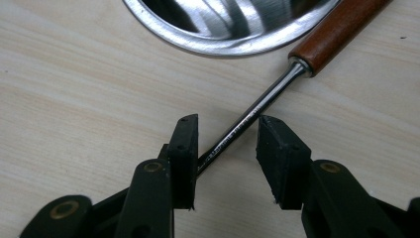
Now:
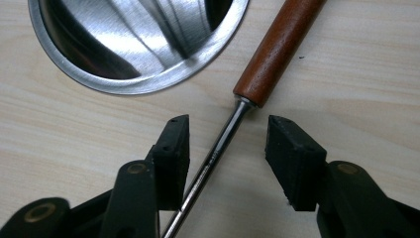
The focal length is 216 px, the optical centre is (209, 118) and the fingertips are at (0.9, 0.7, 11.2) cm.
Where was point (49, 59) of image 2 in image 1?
[123, 5]
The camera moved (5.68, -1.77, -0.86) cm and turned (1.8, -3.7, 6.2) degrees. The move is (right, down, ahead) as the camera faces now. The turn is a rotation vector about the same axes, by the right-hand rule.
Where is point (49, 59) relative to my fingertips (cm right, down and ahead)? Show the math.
Match in image 1: (123, 5)
Lens distortion: small
Without the rotation = (123, 5) rotated by (-1.8, 3.7, -6.2) degrees = (129, 25)
Disparity in x = 129 − 49 = 80 px
Pixels from centre = 129 − 209 = -80 px
Depth = (focal length × move right − pixels from centre × move ahead) ÷ disparity = (216 × 5.68 − (-80) × (-0.86)) ÷ 80 = (1226.88 − 68.8) ÷ 80 = 1158.08 ÷ 80 = 14.5 cm
Right of the camera ≈ -10.9 cm
Down from the camera ≈ -4.1 cm
From the fingertips = (right, down, depth) − fingertips = (-10.9, -4.1, 14.5) − (0.9, 0.7, 11.2) = (-11.8, -4.8, 3.3) cm
Between the fingers? no
